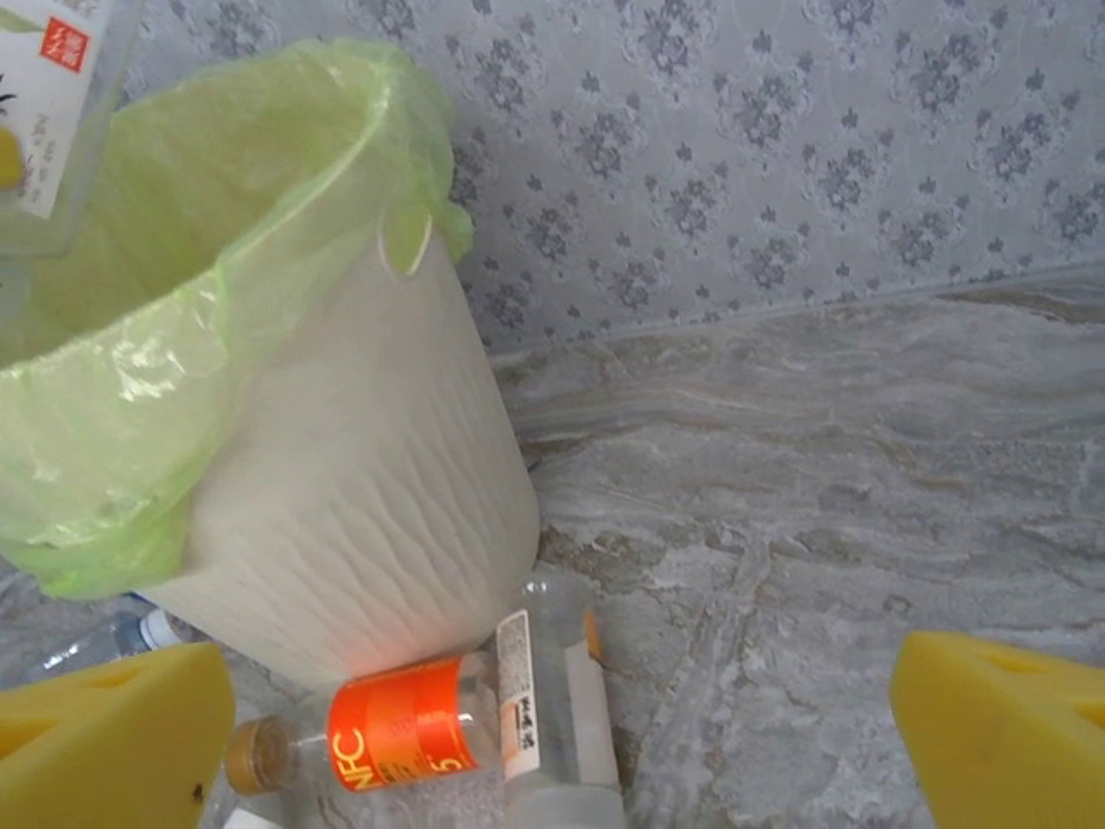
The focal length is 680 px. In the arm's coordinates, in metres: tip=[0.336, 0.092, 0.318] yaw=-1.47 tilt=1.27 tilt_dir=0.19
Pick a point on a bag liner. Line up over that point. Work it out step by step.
Bag liner: pixel (104, 432)
Where the gripper would land: below the picture
Error right in the picture: about -0.152 m
Error up in the picture: about 0.107 m
Picture right, in the arm's axes = (cos(yaw), sin(yaw)) = (cos(-1.47), sin(-1.47)) = (0.101, -0.995)
Picture up, in the arm's axes = (-sin(yaw), cos(yaw)) = (0.995, 0.101)
Move = error right * picture right + error up * picture up = -0.152 * (0.101, -0.995) + 0.107 * (0.995, 0.101) = (0.091, 0.162) m
Target = tip + move = (0.336, 0.092) + (0.091, 0.162) = (0.427, 0.254) m
Length of the move = sqrt(0.091^2 + 0.162^2) = 0.186 m
Lined up before moving (within 0.02 m)? 0.186 >= 0.02, so no
